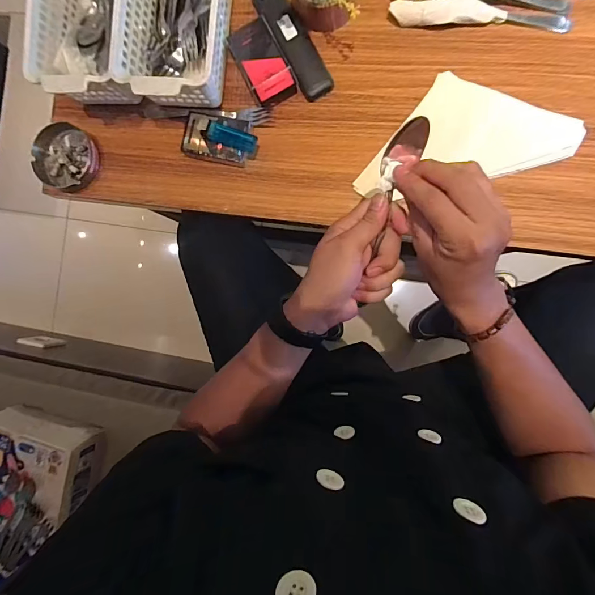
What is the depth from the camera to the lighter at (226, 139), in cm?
48.7
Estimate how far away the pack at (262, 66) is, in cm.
48.5
